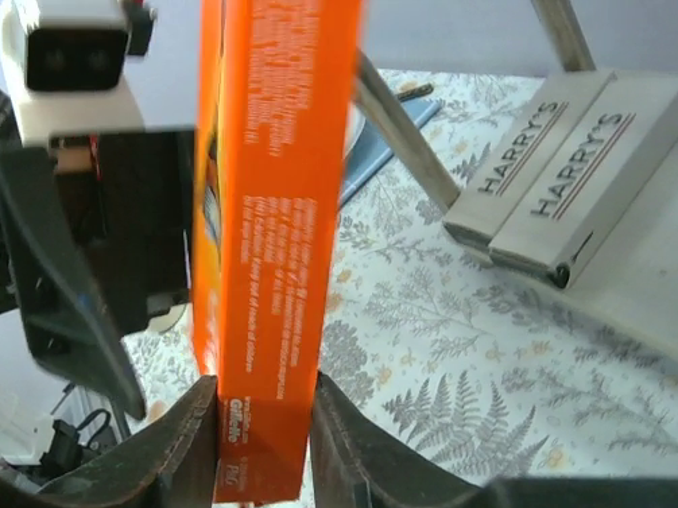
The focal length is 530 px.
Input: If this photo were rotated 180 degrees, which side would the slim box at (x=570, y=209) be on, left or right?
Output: Left.
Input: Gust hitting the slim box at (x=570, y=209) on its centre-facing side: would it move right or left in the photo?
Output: Right.
